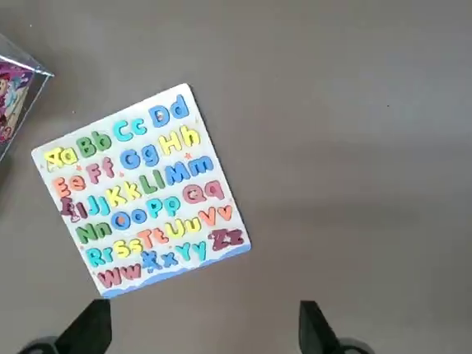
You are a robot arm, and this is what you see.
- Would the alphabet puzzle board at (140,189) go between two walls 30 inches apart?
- Yes.
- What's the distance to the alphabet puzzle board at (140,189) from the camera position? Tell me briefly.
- From the lens, the alphabet puzzle board at (140,189) is about 21.8 inches away.
